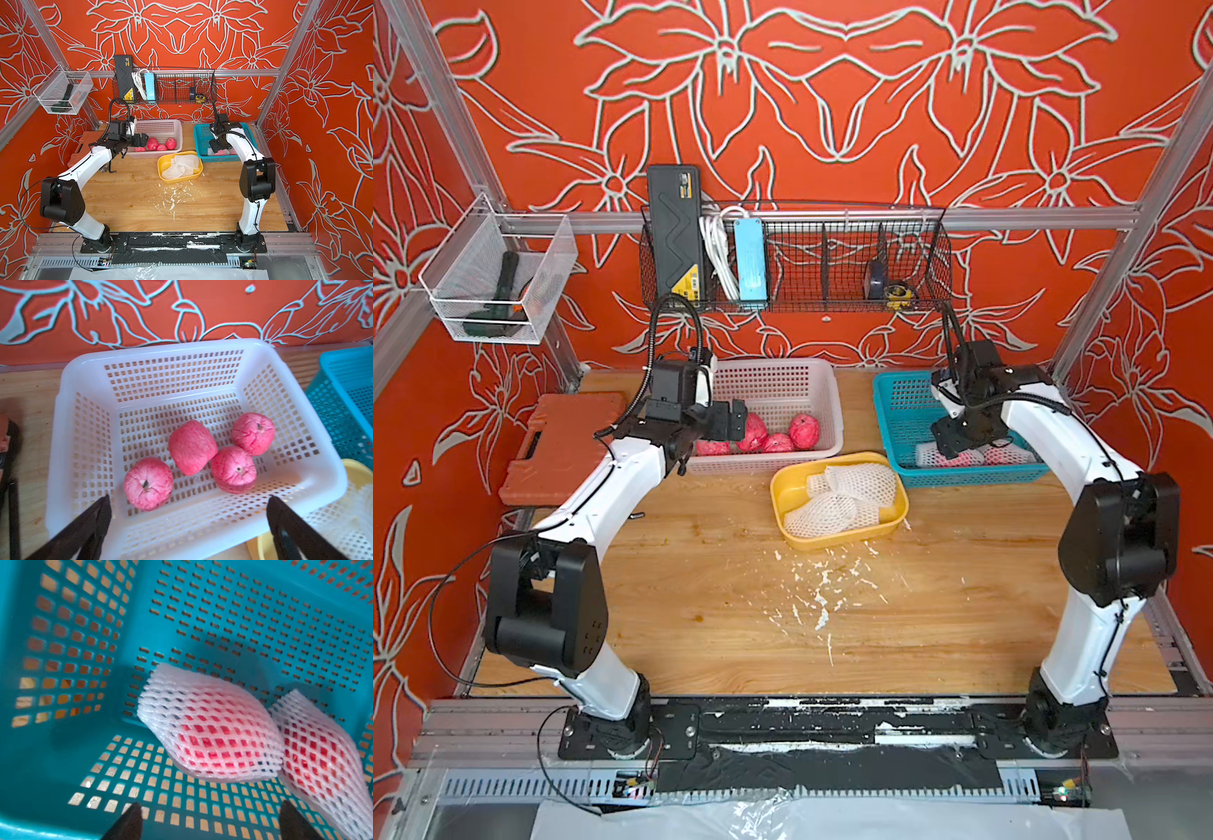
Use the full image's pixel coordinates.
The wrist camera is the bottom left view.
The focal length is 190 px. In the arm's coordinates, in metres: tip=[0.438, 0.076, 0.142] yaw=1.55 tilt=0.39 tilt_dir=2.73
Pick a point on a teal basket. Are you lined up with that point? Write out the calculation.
Teal basket: at (29, 576)
Going straight down, the gripper lands at: (202, 767)
Error right in the image: about -0.089 m
Error up in the image: about 0.106 m
Image right, in the arm's axes = (cos(yaw), sin(yaw)) = (cos(1.55), sin(1.55)) = (0.021, 1.000)
Image up, in the arm's axes = (-sin(yaw), cos(yaw)) = (-1.000, 0.021)
Move = error right * image right + error up * image up = -0.089 * (0.021, 1.000) + 0.106 * (-1.000, 0.021) = (-0.108, -0.087) m
Target = tip + move = (0.438, 0.076) + (-0.108, -0.087) = (0.330, -0.011) m
Length of the move = sqrt((-0.108)^2 + (-0.087)^2) = 0.139 m
Lined up (within 0.02 m)? 0.139 >= 0.02, so no
